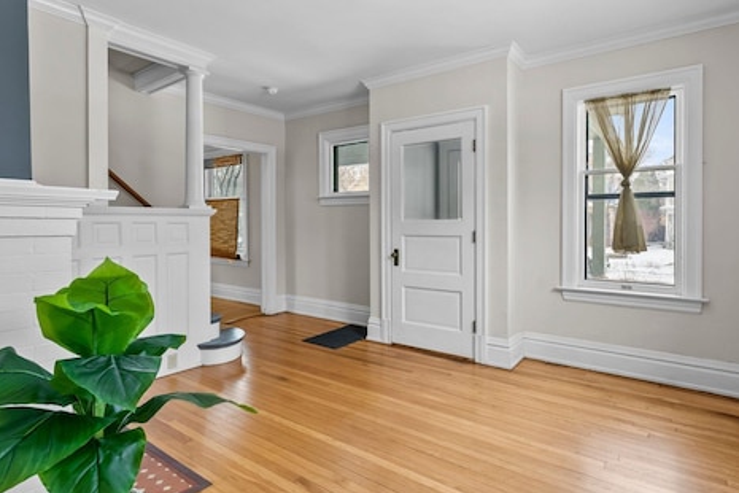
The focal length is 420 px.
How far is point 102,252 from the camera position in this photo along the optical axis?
9.73ft

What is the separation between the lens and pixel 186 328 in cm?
345

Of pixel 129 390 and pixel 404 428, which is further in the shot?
pixel 404 428

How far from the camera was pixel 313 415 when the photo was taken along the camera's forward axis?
262cm

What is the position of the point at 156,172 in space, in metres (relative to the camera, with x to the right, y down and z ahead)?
(-2.08, -0.75, 4.32)

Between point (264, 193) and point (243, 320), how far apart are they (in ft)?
5.01

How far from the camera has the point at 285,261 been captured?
5.43m

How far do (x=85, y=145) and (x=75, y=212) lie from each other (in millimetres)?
1610

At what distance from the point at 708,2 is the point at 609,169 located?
1.18 metres

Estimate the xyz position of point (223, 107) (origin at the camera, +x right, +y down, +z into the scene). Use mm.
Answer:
(-1606, -1571, 4767)

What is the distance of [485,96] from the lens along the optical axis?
330 centimetres

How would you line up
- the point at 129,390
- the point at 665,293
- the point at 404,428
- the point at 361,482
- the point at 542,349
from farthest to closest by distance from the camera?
the point at 542,349
the point at 665,293
the point at 404,428
the point at 361,482
the point at 129,390

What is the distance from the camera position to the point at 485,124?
10.8ft

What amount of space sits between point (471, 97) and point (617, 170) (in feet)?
4.22

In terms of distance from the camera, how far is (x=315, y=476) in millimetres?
2010

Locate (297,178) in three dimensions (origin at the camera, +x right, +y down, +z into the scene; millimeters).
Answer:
(-860, -858, 5272)

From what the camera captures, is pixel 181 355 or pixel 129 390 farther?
pixel 181 355

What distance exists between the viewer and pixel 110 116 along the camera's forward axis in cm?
397

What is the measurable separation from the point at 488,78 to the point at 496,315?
193 centimetres

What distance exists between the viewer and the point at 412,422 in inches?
98.2

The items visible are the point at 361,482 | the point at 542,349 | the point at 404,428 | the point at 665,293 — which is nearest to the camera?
the point at 361,482

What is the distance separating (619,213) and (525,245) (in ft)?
2.48

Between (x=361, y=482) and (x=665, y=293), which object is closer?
(x=361, y=482)
